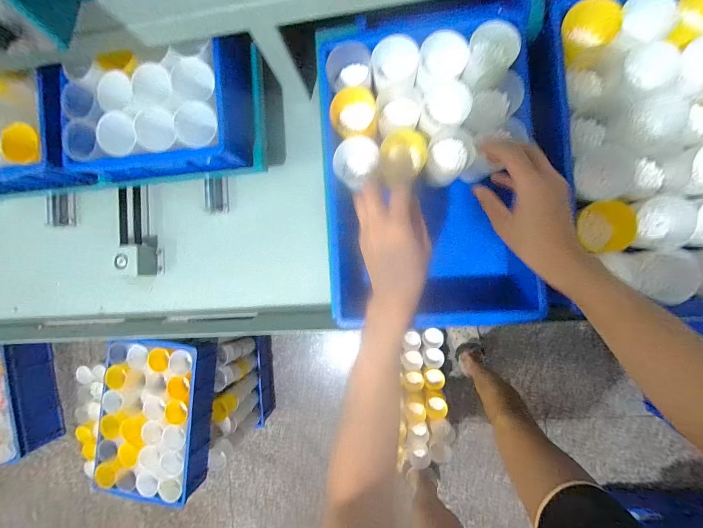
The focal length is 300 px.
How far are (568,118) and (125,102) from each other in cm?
63.7

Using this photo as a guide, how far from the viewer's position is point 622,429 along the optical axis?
1.003m

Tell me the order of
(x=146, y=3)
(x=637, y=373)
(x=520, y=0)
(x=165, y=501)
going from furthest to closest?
(x=165, y=501) → (x=520, y=0) → (x=146, y=3) → (x=637, y=373)

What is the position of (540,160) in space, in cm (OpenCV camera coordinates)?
(18.2, -10.0, 29.0)

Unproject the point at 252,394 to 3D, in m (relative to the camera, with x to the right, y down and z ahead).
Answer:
(-0.330, 0.435, 1.001)

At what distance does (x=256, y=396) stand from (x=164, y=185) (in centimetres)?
74.0

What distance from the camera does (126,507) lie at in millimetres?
1239

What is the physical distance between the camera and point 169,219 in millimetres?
610

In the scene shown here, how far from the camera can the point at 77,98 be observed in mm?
480

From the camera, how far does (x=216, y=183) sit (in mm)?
582

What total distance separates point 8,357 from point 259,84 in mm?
1399

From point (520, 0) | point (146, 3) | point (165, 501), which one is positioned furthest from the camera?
point (165, 501)

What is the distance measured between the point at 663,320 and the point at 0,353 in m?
1.789

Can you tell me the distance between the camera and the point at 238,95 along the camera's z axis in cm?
49.3

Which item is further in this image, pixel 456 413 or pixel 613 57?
pixel 456 413

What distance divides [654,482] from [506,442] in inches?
33.08

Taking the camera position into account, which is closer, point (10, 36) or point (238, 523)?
point (10, 36)

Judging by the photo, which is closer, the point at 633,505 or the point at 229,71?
the point at 229,71

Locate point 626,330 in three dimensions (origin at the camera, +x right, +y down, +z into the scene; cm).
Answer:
(26.6, 6.4, 29.1)

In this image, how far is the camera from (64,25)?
0.353m

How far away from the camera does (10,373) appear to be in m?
1.129

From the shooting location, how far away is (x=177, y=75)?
0.460m

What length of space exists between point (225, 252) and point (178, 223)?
109 millimetres
